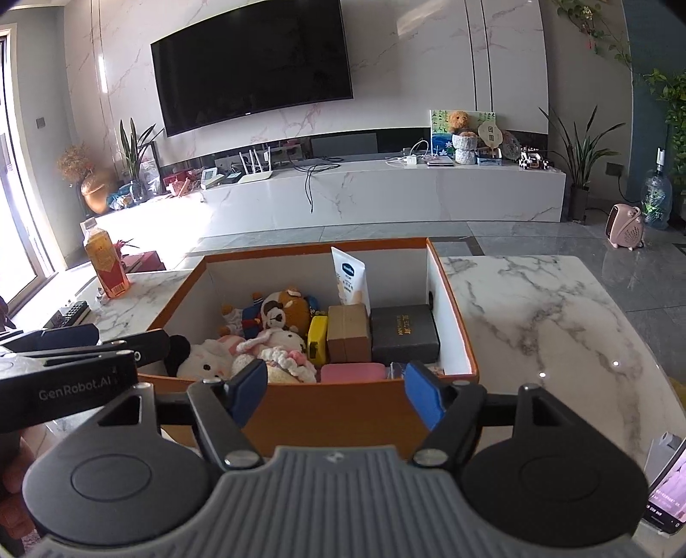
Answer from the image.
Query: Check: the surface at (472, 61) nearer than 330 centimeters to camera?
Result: yes
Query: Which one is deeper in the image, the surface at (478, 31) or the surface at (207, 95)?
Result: surface at (207, 95)
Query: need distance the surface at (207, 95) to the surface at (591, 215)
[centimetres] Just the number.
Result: 256
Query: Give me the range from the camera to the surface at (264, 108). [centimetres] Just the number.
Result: 159
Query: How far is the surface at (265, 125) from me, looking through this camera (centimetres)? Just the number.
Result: 174
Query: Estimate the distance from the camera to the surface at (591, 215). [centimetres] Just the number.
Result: 161
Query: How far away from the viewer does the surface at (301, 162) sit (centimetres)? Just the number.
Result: 187
